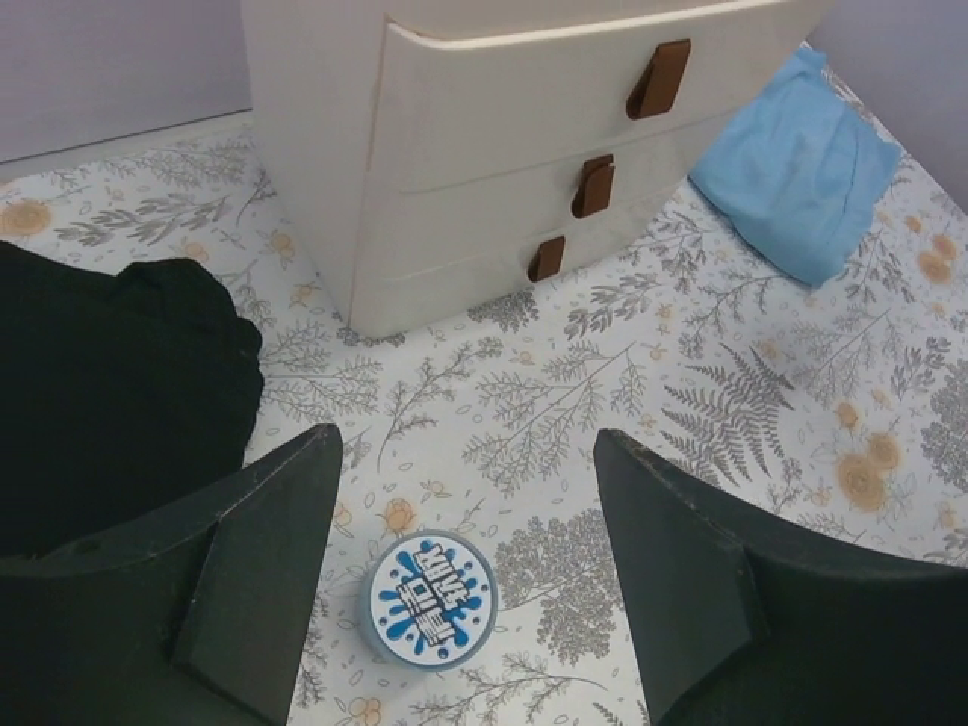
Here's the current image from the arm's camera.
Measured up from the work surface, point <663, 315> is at 0.0 cm.
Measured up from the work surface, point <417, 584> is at 7.0 cm.
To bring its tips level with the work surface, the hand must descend 22.7 cm.
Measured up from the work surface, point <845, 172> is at 4.6 cm.
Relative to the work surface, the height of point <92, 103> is 1.5 cm.
